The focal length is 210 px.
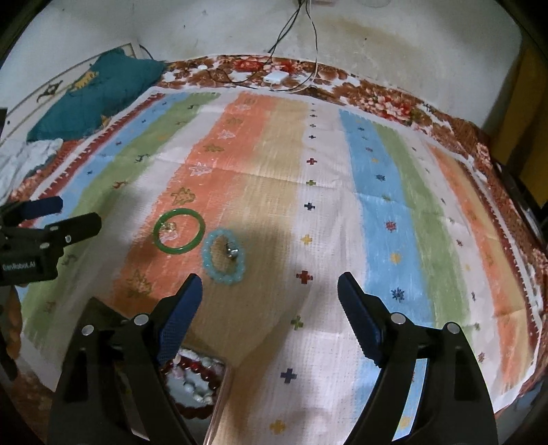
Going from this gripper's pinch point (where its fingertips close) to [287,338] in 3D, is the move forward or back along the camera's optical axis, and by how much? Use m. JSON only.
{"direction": "forward", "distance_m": 0.066}

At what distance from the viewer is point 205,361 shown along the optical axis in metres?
0.169

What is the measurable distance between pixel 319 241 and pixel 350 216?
2.90 inches

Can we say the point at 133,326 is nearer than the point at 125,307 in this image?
Yes

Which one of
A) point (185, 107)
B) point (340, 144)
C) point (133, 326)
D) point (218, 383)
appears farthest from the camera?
point (185, 107)

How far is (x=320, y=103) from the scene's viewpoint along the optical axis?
60.3 cm

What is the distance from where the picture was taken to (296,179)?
353 mm

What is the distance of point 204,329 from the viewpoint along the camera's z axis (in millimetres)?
195

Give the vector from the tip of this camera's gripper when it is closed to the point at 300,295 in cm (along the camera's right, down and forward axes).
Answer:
(2.9, 4.4, 9.9)

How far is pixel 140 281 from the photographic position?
8.39 inches

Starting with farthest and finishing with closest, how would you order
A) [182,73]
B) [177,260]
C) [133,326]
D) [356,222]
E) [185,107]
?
[182,73]
[185,107]
[356,222]
[177,260]
[133,326]

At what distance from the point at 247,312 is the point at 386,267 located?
196mm

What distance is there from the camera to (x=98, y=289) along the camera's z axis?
0.630ft

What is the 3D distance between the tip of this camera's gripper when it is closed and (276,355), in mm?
109

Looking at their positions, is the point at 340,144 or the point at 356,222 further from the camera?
the point at 340,144

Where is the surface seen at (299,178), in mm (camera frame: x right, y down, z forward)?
(44, -78, 354)

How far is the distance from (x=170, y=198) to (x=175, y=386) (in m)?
0.263

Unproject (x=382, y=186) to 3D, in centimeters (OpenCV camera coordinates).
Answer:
(21.3, -7.5, 36.8)

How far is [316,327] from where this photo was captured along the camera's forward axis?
20.3 centimetres

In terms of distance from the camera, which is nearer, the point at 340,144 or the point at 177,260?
the point at 177,260

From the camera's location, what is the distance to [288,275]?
24.4 centimetres

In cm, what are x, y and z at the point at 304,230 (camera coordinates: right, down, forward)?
(4.3, 0.9, 28.8)

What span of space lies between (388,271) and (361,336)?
0.717 feet

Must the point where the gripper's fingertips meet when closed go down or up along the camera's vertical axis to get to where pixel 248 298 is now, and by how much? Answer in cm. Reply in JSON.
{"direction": "down", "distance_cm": 4.5}

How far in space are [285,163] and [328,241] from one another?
0.178m

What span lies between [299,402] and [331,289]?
136 mm

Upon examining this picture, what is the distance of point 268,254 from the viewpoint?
10.24 inches
